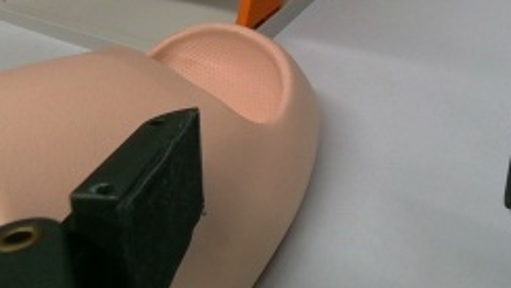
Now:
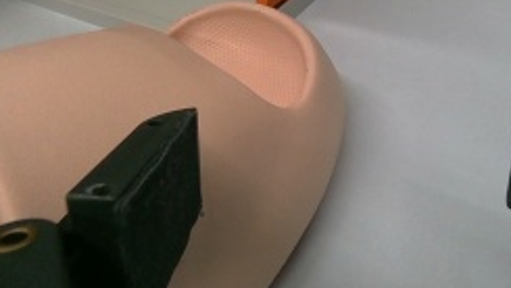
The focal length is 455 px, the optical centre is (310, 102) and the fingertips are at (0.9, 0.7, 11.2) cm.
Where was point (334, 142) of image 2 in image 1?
[310, 156]
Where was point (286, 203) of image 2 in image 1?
[265, 212]
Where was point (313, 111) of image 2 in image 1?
[289, 126]
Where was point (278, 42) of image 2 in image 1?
[256, 61]
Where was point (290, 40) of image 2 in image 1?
[268, 59]
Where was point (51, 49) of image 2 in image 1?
[38, 71]
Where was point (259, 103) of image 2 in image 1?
[238, 119]
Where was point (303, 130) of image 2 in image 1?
[280, 144]
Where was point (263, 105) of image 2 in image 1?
[242, 121]
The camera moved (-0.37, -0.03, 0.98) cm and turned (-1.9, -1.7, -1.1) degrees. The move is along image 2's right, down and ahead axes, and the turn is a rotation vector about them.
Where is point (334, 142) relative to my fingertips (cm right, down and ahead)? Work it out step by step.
Same point in image 1: (310, 156)
Lens distortion: small
Without the rotation = (310, 156) rotated by (1.9, 1.7, 1.1) degrees = (323, 141)
Disparity in x = 323 − 334 = -11 px
Pixels from centre = 323 − 310 = 13 px
Depth = (focal length × move right − pixels from centre × move ahead) ÷ disparity = (455 × (-0.37) − 13 × 0.98) ÷ (-11) = (-168.35 − 12.74) ÷ (-11) = -181.09 ÷ (-11) = 16.5 cm
Right of the camera = (x − centre x) × depth ÷ focal length = (334 − 310) × 16.5 ÷ 455 = 0.9 cm
Down from the camera = (y − centre y) × depth ÷ focal length = (142 − 102) × 16.5 ÷ 455 = 1.5 cm
From the fingertips = (right, down, depth) − fingertips = (0.9, 1.5, 16.5) − (0.9, 0.7, 11.2) = (0.0, 0.8, 5.3) cm
Between the fingers? no
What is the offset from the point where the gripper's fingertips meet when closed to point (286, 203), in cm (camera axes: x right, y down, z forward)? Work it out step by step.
Same point in image 1: (265, 212)
Lens distortion: small
Without the rotation = (265, 212) rotated by (1.9, 1.7, 1.1) degrees = (277, 195)
Disparity in x = 277 − 286 = -9 px, too small to triangulate
Depth by eye ≈ 13.7 cm
Right of the camera = (x − centre x) × depth ÷ focal length = (286 − 310) × 13.7 ÷ 455 = -0.7 cm
Down from the camera = (y − centre y) × depth ÷ focal length = (203 − 102) × 13.7 ÷ 455 = 3.0 cm
From the fingertips = (right, down, depth) − fingertips = (-0.7, 3.0, 13.7) − (0.9, 0.7, 11.2) = (-1.6, 2.3, 2.5) cm
Between the fingers? no
